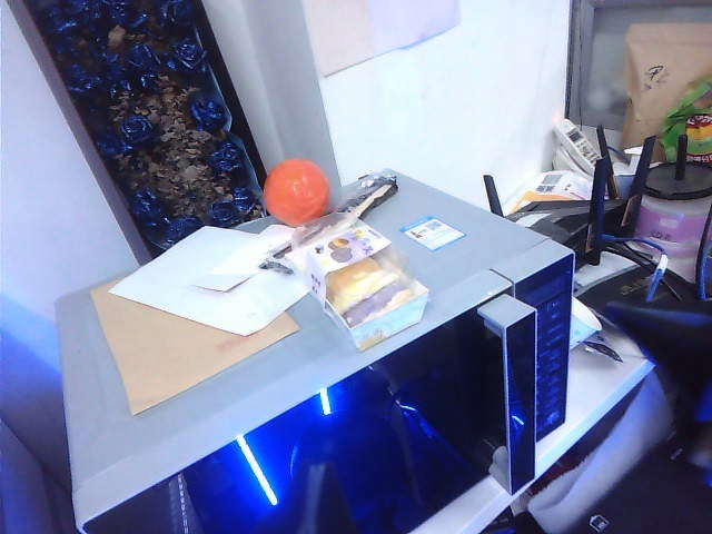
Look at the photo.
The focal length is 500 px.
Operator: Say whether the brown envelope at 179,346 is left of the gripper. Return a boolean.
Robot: True
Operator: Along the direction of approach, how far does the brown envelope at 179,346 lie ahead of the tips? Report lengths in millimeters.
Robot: 290 mm.
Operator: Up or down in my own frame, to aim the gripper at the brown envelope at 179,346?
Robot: Down.
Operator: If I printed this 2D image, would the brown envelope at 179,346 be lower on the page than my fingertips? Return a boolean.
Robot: False.
